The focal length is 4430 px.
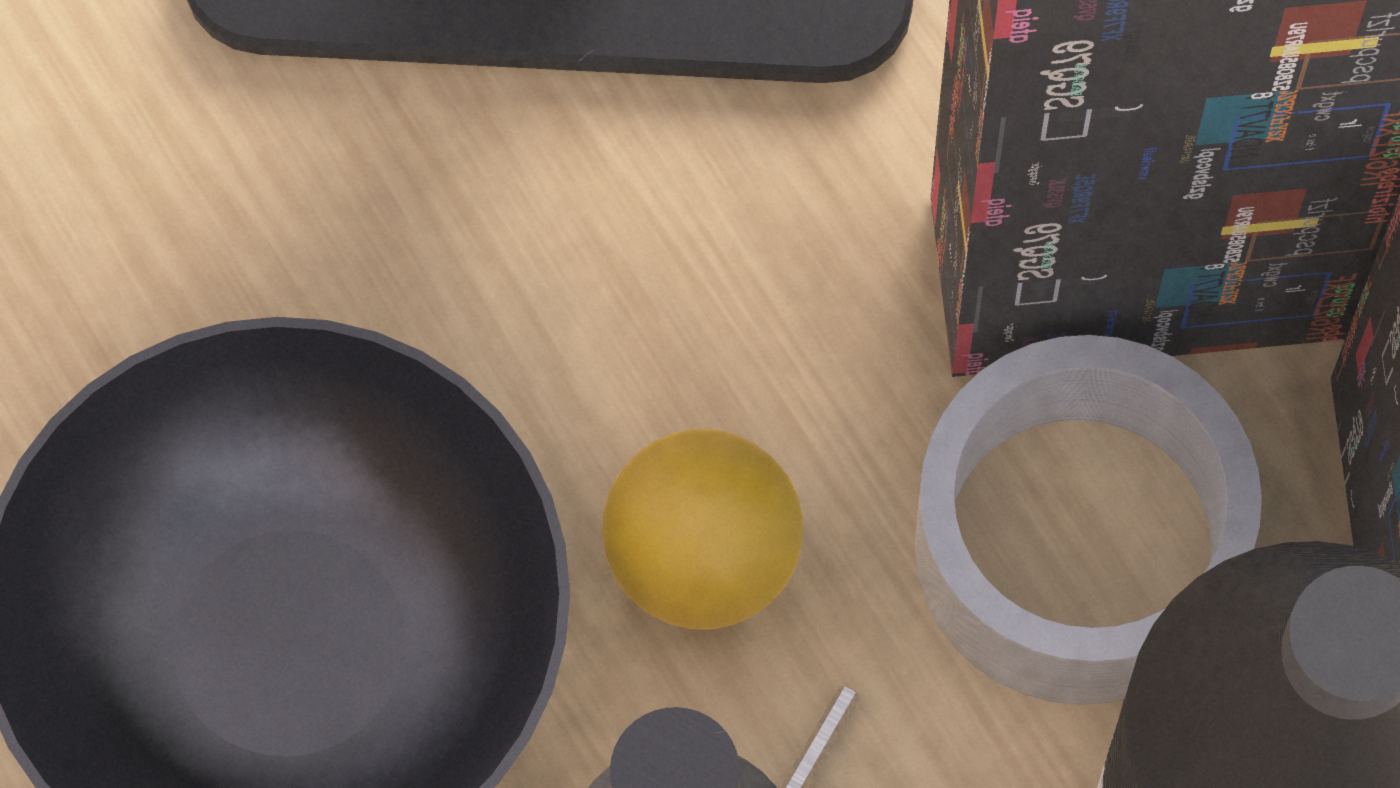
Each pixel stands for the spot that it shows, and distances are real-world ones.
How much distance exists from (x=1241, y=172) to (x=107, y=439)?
33.3 centimetres

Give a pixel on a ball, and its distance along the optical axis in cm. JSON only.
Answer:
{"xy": [702, 529], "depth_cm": 122.3}

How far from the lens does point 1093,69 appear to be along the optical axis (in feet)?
3.54

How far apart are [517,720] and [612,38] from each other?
8.62 inches

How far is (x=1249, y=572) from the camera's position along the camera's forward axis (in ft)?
3.33

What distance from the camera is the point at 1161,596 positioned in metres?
1.27

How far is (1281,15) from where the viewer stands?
3.476 ft

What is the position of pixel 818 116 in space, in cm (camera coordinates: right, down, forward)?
(3.5, -8.3, 132.2)

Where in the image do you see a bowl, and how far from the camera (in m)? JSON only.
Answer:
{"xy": [277, 572], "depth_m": 1.275}

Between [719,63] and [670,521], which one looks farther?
[719,63]

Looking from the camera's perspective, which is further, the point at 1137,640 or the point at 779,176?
the point at 779,176

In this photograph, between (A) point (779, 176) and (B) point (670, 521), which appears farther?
(A) point (779, 176)

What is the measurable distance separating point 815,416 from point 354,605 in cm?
14.5

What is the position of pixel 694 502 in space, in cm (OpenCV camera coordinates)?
(-0.2, 3.0, 122.4)

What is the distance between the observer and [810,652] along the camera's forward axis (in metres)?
1.27

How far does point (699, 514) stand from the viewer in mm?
1224

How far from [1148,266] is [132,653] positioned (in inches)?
12.17

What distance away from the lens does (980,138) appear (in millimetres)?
1119

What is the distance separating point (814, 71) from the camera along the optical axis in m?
1.32
